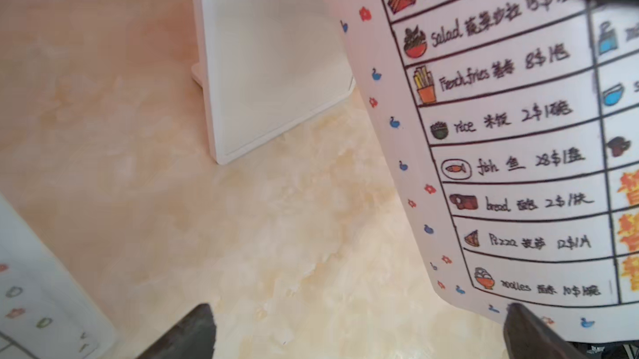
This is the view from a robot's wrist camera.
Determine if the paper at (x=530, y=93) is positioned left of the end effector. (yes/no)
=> no
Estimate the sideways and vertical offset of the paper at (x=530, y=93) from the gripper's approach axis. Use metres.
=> right by 0.069 metres and up by 0.053 metres
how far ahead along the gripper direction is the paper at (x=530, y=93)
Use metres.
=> 0.056 metres
